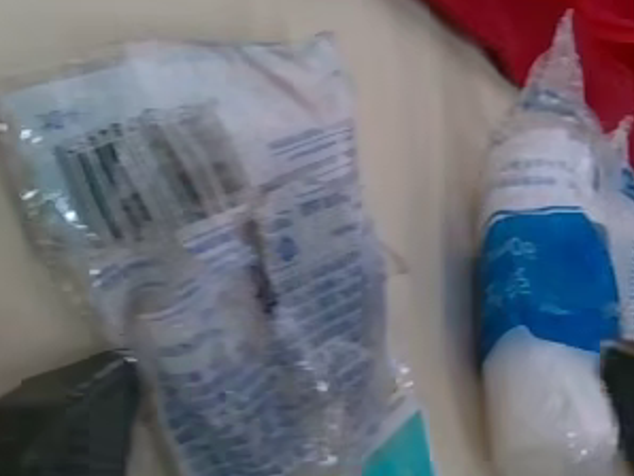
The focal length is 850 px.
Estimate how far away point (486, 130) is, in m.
0.232
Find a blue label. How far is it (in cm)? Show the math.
Position in the image: (545, 275)
Edge pixels: (482, 286), (613, 279)
Size in pixels = sqrt((613 - 482)**2 + (286 - 279)**2) = 131 px
True size ~ 2.9 cm
Distance = focal length * true size / size in pixels = 850 * 2.9 / 131 = 18.8 cm
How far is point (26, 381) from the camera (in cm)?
9.3
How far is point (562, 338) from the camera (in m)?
0.175
